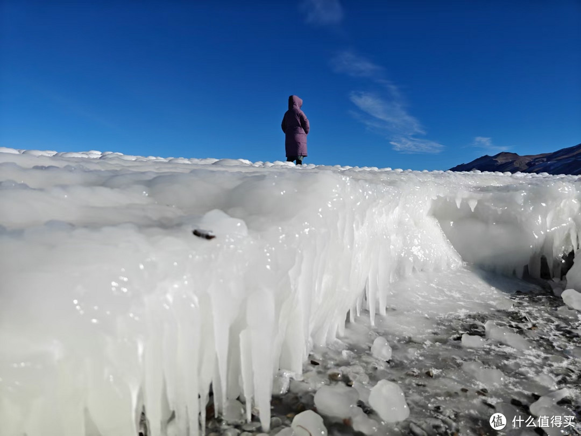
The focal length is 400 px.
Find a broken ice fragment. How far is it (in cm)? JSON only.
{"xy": [389, 401], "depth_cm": 79.6}
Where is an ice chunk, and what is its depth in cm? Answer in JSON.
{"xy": [506, 336], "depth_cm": 109.1}
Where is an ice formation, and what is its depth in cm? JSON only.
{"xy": [337, 401], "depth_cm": 80.1}
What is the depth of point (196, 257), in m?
0.683
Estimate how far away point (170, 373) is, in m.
0.657
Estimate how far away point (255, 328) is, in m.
0.750
